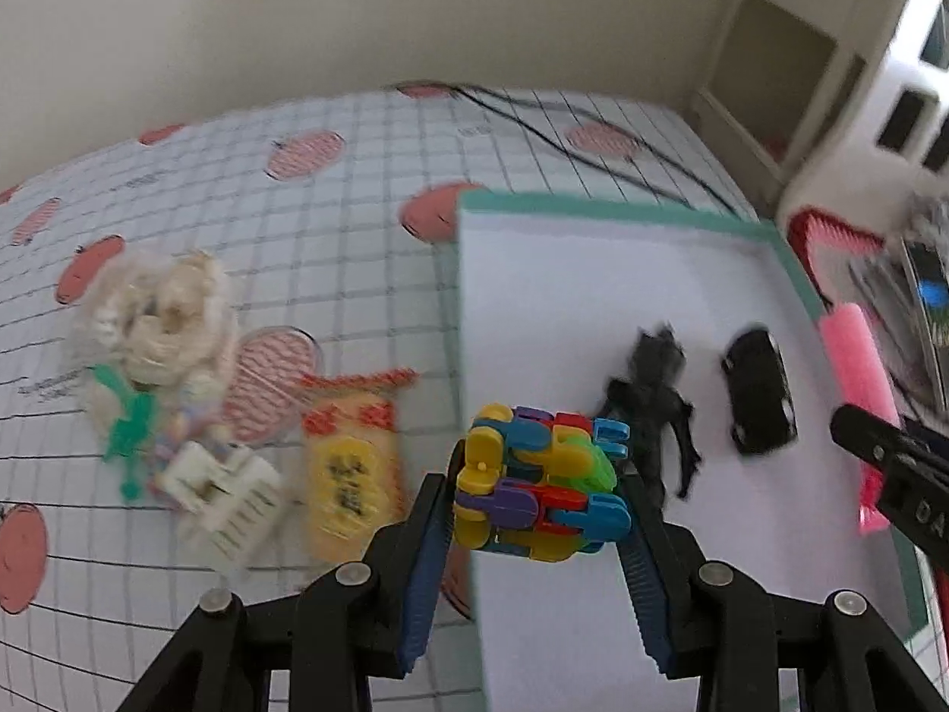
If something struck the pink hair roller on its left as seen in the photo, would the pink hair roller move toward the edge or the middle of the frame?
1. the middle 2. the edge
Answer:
2
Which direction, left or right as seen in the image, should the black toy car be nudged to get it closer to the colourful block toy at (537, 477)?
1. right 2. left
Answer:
2
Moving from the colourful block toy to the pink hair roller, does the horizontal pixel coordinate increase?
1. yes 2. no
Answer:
1
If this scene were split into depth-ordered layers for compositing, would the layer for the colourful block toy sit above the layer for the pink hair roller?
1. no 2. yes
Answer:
2
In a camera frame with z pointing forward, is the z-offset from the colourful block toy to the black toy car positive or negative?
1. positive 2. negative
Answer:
1
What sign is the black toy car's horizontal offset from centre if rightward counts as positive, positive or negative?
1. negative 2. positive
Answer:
2
